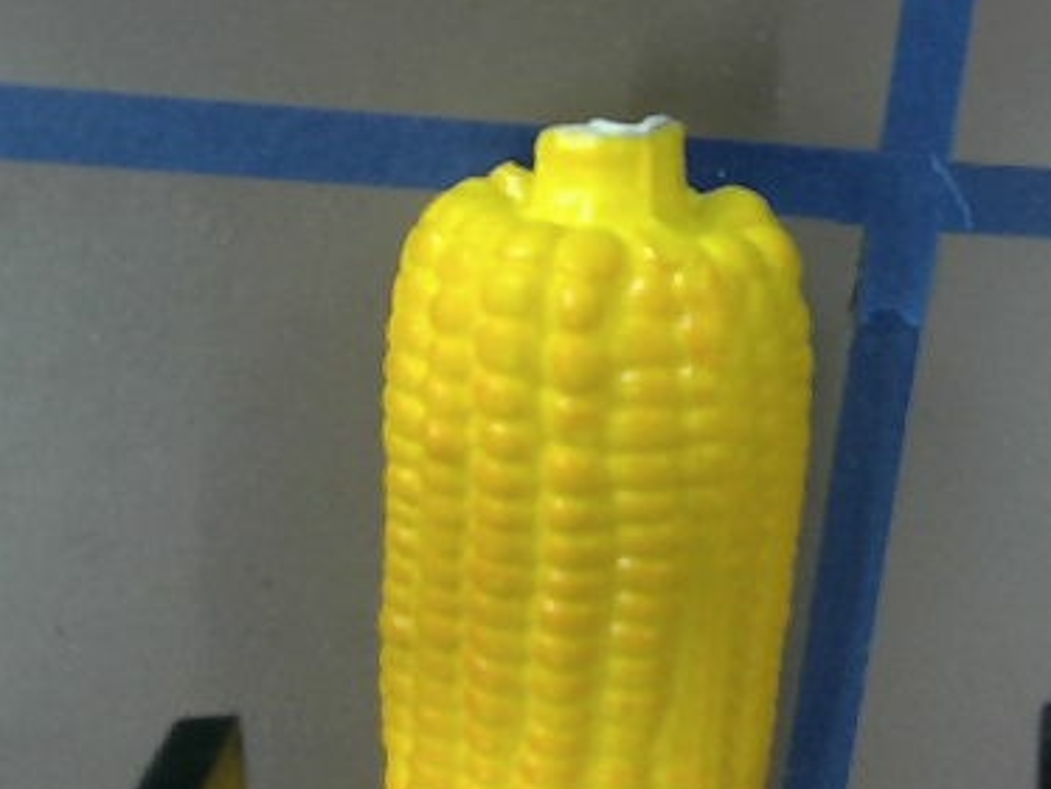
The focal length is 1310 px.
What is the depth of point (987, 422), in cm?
18.6
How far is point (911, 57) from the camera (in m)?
0.173
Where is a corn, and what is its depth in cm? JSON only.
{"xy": [597, 400], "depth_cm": 13.5}
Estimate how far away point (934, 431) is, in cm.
18.6
